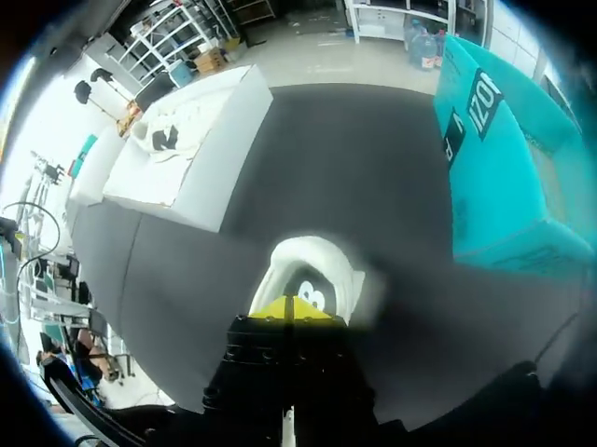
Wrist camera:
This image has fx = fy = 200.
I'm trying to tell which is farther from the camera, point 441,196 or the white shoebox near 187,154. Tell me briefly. The white shoebox near 187,154 is deeper.
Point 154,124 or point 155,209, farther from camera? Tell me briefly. Point 154,124, by depth.
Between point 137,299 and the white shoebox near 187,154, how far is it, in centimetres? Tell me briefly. It's about 33.2 centimetres.
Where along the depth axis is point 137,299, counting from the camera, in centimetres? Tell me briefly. The camera is 30.6 centimetres from point 137,299.
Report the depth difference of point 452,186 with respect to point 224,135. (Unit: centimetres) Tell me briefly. My estimate is -5.5 centimetres.
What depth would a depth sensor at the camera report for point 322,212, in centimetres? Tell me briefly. Roughly 24.6 centimetres.
